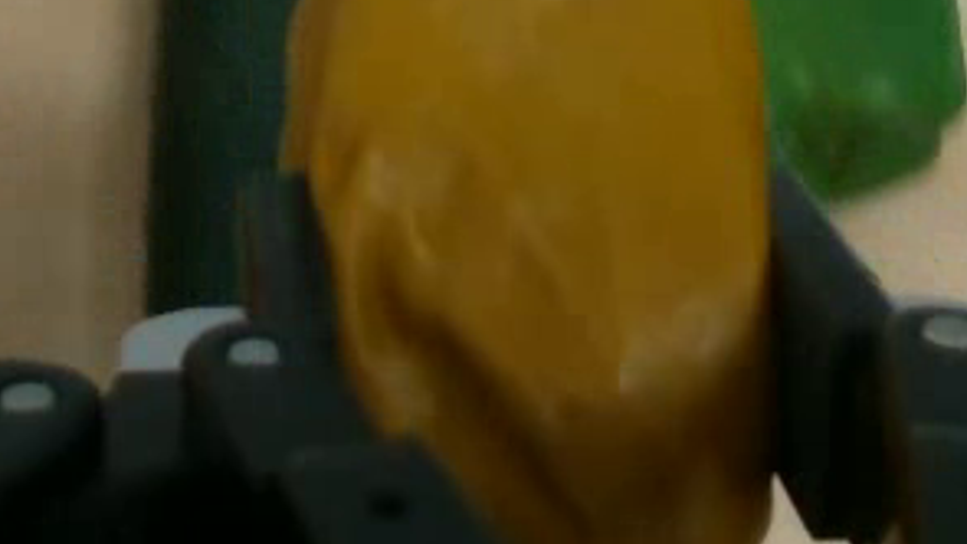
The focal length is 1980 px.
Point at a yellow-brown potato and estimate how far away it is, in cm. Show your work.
Pixel: (542, 181)
Opposite edges: (319, 209), (768, 209)
Size in pixels = 768 - 319 = 449 px
Real size ~ 3.9 cm
Depth = focal length * real size / size in pixels = 1980 * 3.9 / 449 = 17.2 cm
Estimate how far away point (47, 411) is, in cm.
14.1
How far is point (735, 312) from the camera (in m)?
0.166
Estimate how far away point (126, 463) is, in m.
0.144
